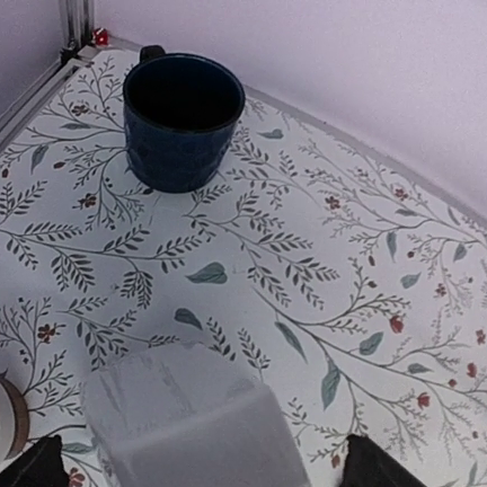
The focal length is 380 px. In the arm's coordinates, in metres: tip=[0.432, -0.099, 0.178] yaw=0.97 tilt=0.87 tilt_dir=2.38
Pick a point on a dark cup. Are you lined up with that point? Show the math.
Dark cup: pixel (185, 100)
Where the gripper would land, going straight down: (158, 436)
Offset right in the picture ≈ 0.006 m
Offset up in the picture ≈ 0.260 m
Picture right, in the arm's axes = (cos(yaw), sin(yaw)) = (cos(0.97), sin(0.97)) = (0.565, 0.825)
Picture up, in the arm's axes = (-sin(yaw), cos(yaw)) = (-0.825, 0.565)
Move = offset right × picture right + offset up × picture up = 0.006 × (0.565, 0.825) + 0.260 × (-0.825, 0.565) = (-0.211, 0.152) m
New position = tip + move = (0.432, -0.099) + (-0.211, 0.152) = (0.221, 0.053) m
Distance to move = √((-0.211)² + 0.152²) = 0.260 m
Lined up (within 0.02 m)? 0.260 ≥ 0.02, so no
